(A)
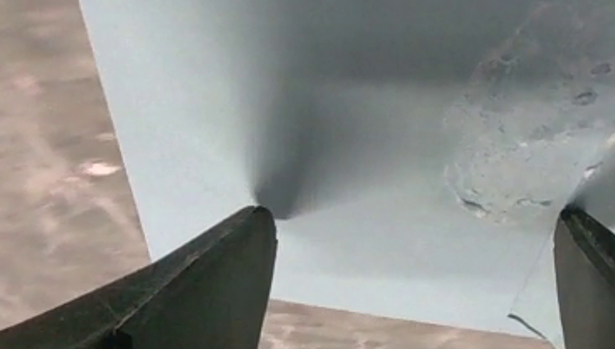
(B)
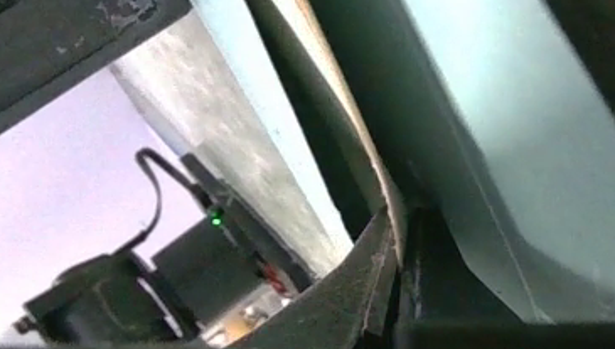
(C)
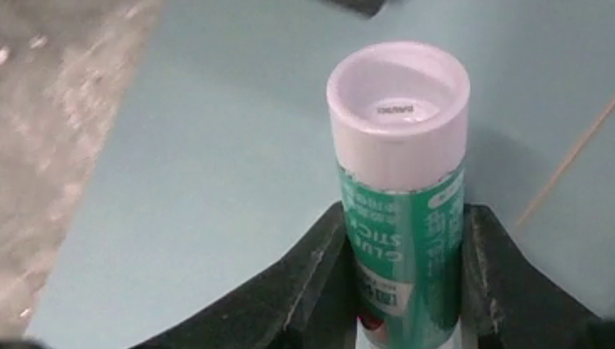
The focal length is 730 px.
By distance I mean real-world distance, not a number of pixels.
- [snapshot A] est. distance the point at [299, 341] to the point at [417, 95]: 150 mm
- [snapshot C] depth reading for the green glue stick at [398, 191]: 106 mm
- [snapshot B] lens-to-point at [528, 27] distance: 68 mm
